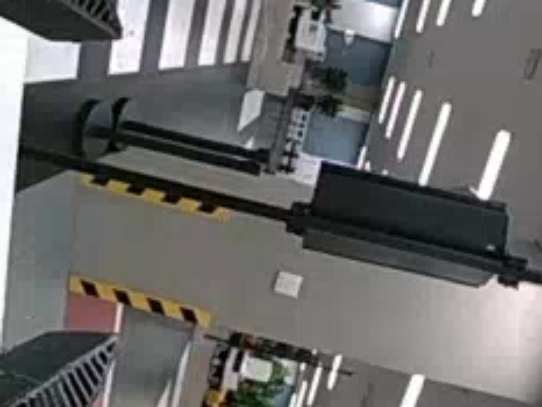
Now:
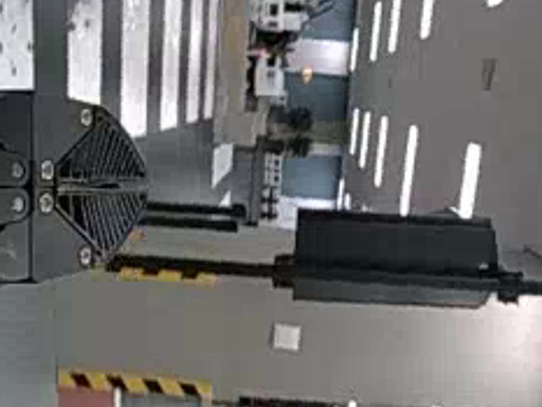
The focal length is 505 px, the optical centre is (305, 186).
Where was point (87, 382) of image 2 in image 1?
[95, 291]
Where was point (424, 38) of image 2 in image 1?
[475, 16]
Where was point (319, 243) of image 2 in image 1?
[337, 198]
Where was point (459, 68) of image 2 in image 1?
[505, 53]
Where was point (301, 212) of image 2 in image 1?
[324, 165]
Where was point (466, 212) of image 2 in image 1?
[484, 194]
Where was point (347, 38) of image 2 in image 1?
[396, 4]
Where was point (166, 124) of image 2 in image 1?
[204, 60]
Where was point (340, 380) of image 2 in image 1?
[331, 333]
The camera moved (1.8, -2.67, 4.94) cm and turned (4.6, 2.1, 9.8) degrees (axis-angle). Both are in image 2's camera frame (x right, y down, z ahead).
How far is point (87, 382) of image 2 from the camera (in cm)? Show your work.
Match in image 1: (95, 291)
Lens distortion: small
With the camera's turn undone = (95, 291) rotated by (-4.6, -2.1, -9.8) degrees = (93, 373)
Parallax in y = 373 − 382 = -9 px, too small to triangulate
Estimated depth ≈ 252.3 cm
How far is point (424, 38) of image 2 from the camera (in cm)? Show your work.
Match in image 1: (475, 16)
Lens distortion: small
With the camera's turn undone = (475, 16) rotated by (-4.6, -2.1, -9.8) degrees = (424, 38)
Parallax in x = 424 − 424 = 0 px, too small to triangulate
Estimated depth ≈ 660.1 cm
